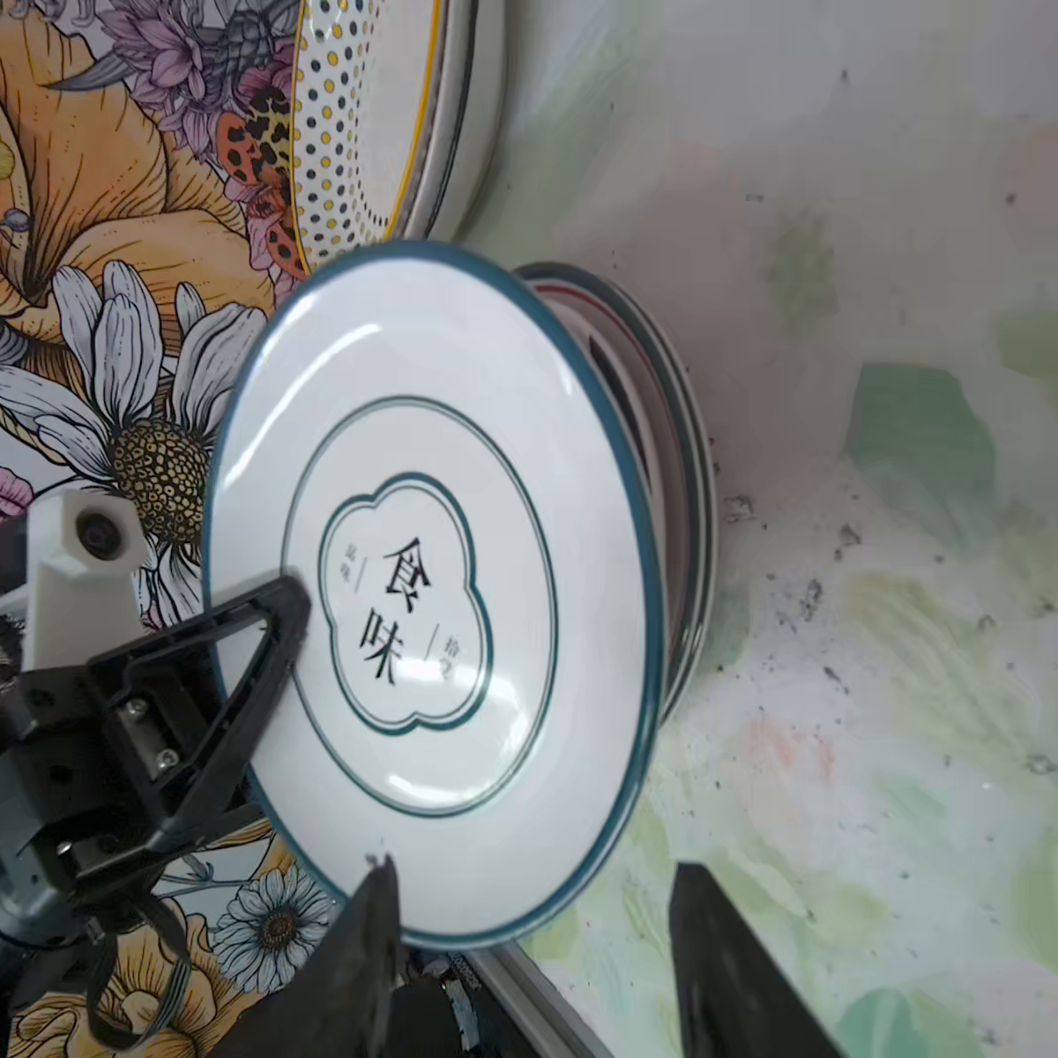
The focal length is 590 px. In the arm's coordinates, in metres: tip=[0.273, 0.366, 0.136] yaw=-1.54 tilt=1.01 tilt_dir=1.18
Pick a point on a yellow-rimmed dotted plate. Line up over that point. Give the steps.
Yellow-rimmed dotted plate: pixel (367, 71)
Going straight down, the gripper lands at: (893, 725)
Gap right in the image ≈ -0.292 m
Gap up in the image ≈ 0.289 m
Image right, in the arm's axes = (cos(yaw), sin(yaw)) = (cos(-1.54), sin(-1.54)) = (0.031, -1.000)
Image up, in the arm's axes = (-sin(yaw), cos(yaw)) = (1.000, 0.031)
Move = gap right * image right + gap up * image up = -0.292 * (0.031, -1.000) + 0.289 * (1.000, 0.031) = (0.280, 0.301) m
New position = tip + move = (0.273, 0.366) + (0.280, 0.301) = (0.553, 0.667) m
Length of the move = sqrt(0.280^2 + 0.301^2) = 0.411 m
Lined up already (within 0.02 m)? 0.411 >= 0.02, so no
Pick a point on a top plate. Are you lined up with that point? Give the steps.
Top plate: pixel (425, 472)
Going straight down, the gripper lands at: (893, 725)
Gap right in the image ≈ -0.080 m
Gap up in the image ≈ 0.065 m
Image right, in the arm's axes = (cos(yaw), sin(yaw)) = (cos(-1.54), sin(-1.54)) = (0.031, -1.000)
Image up, in the arm's axes = (-sin(yaw), cos(yaw)) = (1.000, 0.031)
Move = gap right * image right + gap up * image up = -0.080 * (0.031, -1.000) + 0.065 * (1.000, 0.031) = (0.063, 0.082) m
New position = tip + move = (0.273, 0.366) + (0.063, 0.082) = (0.336, 0.448) m
Length of the move = sqrt(0.063^2 + 0.082^2) = 0.103 m
Lined up (within 0.02 m)? 0.103 >= 0.02, so no
